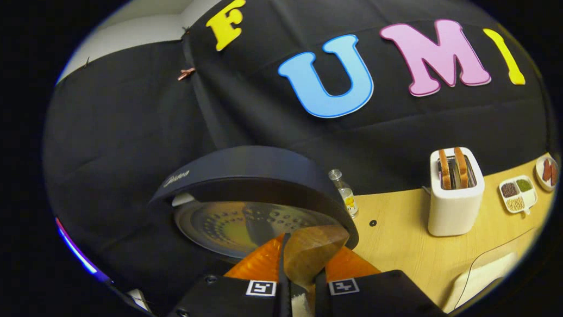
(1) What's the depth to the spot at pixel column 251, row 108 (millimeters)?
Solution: 760mm
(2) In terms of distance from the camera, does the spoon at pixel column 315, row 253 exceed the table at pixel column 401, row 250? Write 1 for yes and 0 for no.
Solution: 0
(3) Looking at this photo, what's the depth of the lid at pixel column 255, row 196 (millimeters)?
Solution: 117mm
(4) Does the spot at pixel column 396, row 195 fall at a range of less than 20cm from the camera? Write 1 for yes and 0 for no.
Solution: 0
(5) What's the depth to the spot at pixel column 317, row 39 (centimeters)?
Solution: 50.3cm
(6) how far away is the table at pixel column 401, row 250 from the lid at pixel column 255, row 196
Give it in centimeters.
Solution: 43.3cm
